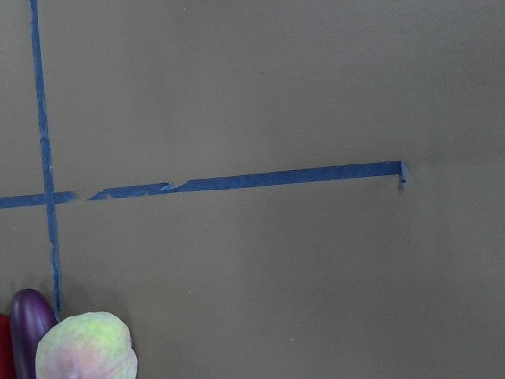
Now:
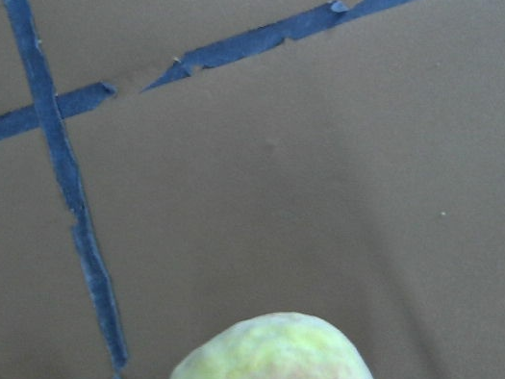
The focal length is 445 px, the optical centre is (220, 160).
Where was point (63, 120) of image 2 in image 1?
[54, 204]
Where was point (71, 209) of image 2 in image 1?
[51, 242]
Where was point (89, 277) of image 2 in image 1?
[53, 272]
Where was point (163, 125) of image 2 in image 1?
[90, 218]
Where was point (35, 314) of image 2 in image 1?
[32, 280]
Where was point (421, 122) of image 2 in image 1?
[191, 248]
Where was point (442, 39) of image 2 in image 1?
[210, 213]
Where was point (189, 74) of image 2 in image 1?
[105, 198]
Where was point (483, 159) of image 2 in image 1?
[213, 273]
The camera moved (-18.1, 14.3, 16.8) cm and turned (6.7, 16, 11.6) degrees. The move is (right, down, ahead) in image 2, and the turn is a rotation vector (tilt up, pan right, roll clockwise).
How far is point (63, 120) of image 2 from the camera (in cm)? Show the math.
In image 1: (54, 204)
Lens distortion: small
With the camera's turn undone = (54, 204) rotated by (-6.7, -16, -11.6) degrees = (-93, 322)
Parallax in y = 322 - 120 = 202 px
Pixels from centre = 322 - 160 = 162 px
Depth = (focal length * move down - pixels from centre * move ahead) / parallax = (445 * 14.3 - 162 * 16.8) / 202 = (6363.5 - 2721.6) / 202 = 3641.9 / 202 = 18.0 cm
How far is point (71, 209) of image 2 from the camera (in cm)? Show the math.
In image 1: (51, 242)
Lens distortion: small
With the camera's turn undone = (51, 242) rotated by (-6.7, -16, -11.6) degrees = (-90, 369)
Parallax in x = -90 - 71 = -161 px
Pixels from centre = -90 - 220 = -310 px
Depth = (focal length * move right - pixels from centre * move ahead) / parallax = (445 * (-18.1) - (-310) * 16.8) / (-161) = (-8054.5 - (-5208)) / (-161) = -2846.5 / (-161) = 17.7 cm
